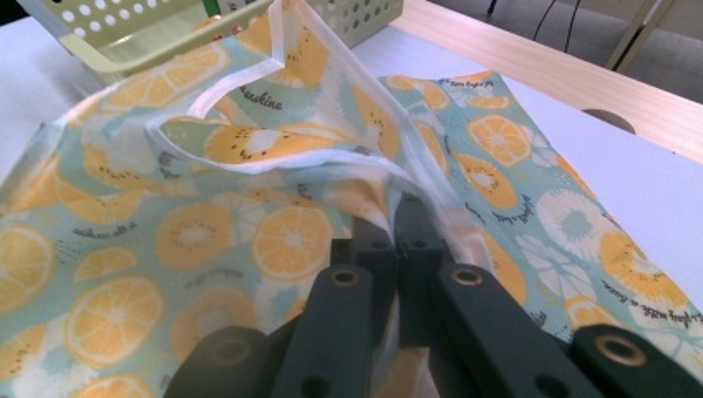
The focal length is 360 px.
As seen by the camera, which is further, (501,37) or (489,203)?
(501,37)

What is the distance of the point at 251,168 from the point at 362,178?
0.149 feet

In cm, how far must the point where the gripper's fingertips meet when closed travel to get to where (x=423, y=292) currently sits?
3.6

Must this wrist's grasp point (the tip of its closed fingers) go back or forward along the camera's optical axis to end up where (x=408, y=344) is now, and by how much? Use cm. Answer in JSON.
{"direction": "back", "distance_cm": 3.0}

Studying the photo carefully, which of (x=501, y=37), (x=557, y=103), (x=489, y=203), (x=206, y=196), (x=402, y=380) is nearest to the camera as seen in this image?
(x=402, y=380)

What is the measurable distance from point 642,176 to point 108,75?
33.9 centimetres

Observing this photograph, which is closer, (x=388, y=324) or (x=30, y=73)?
(x=388, y=324)

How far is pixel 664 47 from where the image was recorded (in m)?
1.368

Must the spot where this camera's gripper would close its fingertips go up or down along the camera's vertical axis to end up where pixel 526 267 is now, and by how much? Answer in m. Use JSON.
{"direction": "down", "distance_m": 0.029}

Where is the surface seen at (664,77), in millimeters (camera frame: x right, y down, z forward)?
(1134, -440, 1297)

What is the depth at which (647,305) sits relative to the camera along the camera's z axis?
0.578 feet

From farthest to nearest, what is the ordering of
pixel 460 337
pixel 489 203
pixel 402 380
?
pixel 489 203, pixel 402 380, pixel 460 337

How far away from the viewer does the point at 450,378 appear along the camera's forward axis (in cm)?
6.7

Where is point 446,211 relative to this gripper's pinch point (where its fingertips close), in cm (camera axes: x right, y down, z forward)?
(2.3, -0.2, 0.8)

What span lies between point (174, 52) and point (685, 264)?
12.53 inches

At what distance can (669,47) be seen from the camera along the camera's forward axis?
1.369 metres

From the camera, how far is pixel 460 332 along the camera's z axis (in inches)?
2.42

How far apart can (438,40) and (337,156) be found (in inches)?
12.38

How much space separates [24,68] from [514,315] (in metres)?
0.476

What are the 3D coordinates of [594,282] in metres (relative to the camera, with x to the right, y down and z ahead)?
(0.125, 0.043, 0.183)

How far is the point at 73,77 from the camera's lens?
0.340 meters

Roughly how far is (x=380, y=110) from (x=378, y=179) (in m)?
0.045

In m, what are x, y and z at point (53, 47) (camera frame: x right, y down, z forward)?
(-0.307, -0.157, 0.370)

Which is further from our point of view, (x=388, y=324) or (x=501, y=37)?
(x=501, y=37)

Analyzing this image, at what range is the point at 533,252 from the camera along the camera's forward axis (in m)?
0.191

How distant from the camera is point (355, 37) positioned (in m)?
0.335

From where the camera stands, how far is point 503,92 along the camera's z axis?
0.270 metres
